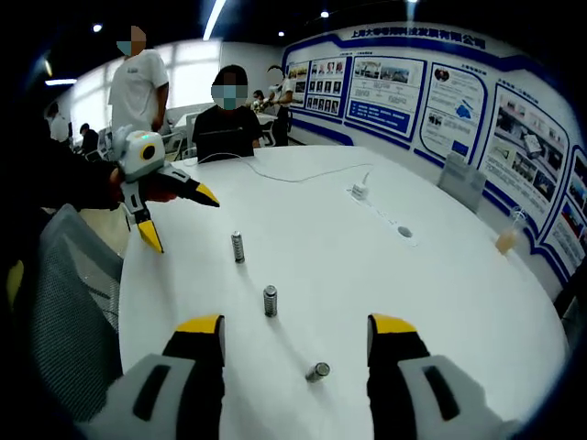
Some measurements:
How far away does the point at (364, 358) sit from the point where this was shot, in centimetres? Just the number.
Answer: 19.1
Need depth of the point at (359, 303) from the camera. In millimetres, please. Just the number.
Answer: 260
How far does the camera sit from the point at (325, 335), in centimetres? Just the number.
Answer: 21.9
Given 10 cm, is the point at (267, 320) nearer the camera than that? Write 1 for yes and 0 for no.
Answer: 0
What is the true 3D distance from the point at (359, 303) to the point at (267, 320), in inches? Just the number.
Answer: 5.3
